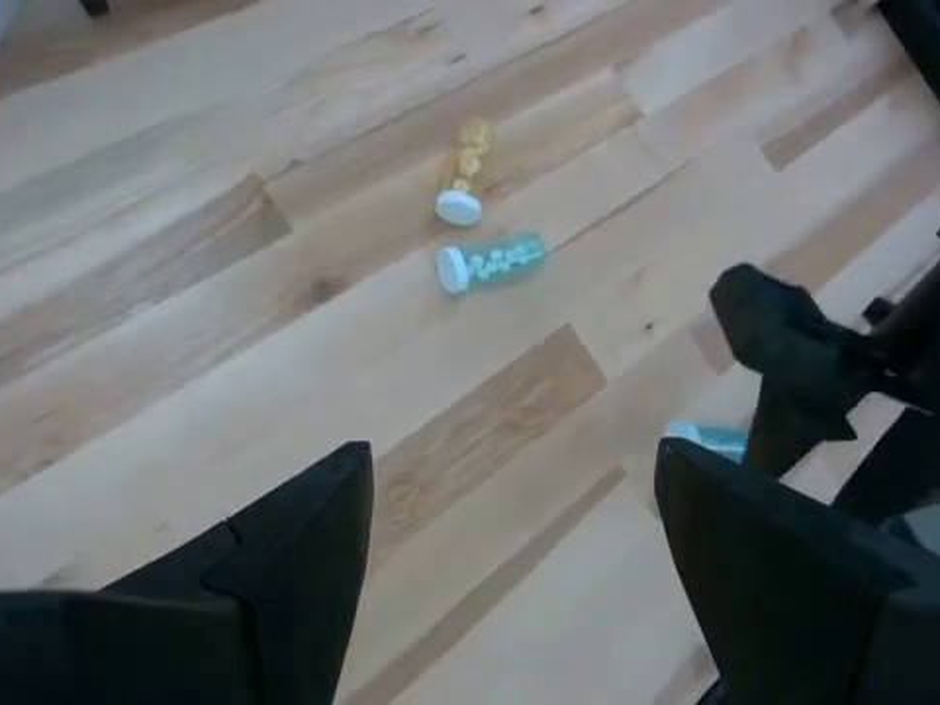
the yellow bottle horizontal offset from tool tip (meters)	0.009 to the left
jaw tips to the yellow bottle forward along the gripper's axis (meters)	0.284
